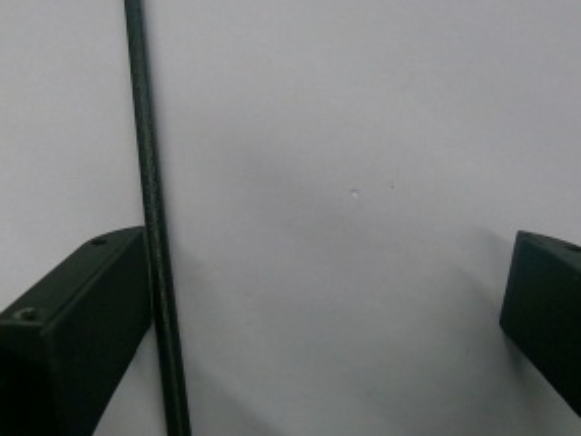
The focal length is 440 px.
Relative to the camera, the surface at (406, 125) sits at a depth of 0.126 m.
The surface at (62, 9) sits 0.136 m from the camera.
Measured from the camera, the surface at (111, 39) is 0.132 m away.
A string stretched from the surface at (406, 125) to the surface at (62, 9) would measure 0.112 m.
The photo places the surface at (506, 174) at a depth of 0.123 m.
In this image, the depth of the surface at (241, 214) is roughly 0.114 m.
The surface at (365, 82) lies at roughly 0.130 m from the camera.
